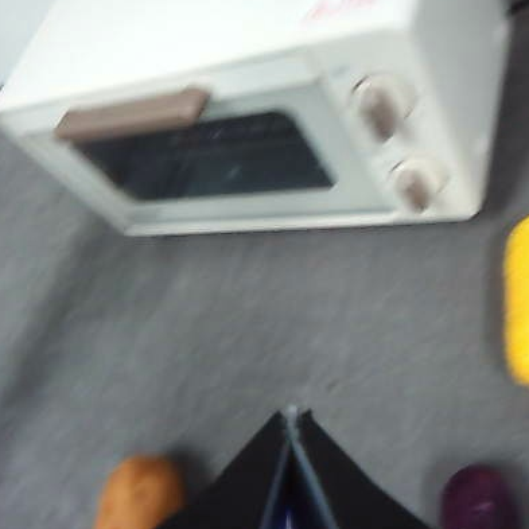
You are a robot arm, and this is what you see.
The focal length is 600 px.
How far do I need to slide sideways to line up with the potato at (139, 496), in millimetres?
111 millimetres to the left.
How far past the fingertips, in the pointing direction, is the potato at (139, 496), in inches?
9.5 inches.
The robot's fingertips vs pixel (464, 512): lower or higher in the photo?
Higher.
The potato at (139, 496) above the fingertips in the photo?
No.
